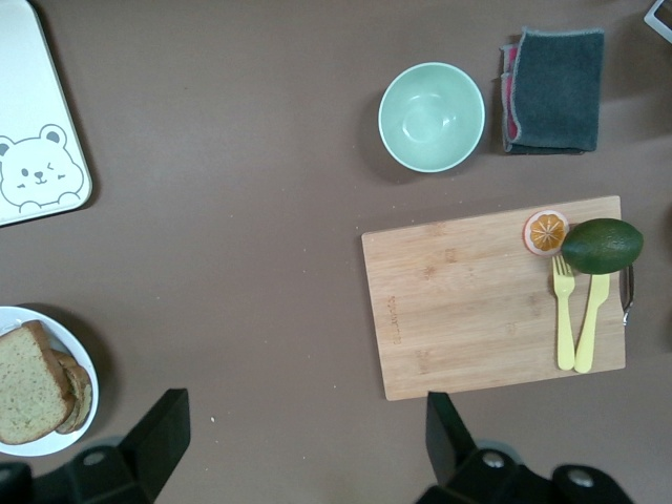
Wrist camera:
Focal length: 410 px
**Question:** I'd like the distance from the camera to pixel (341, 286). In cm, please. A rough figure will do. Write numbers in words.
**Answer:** fifty-five centimetres

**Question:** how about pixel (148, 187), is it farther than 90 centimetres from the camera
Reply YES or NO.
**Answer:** NO

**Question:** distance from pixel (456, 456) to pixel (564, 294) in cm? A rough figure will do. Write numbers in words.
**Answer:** forty-nine centimetres

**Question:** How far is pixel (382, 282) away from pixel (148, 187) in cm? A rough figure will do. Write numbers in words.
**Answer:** thirty-four centimetres

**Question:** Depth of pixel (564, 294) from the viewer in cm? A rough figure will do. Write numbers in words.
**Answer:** fifty-two centimetres

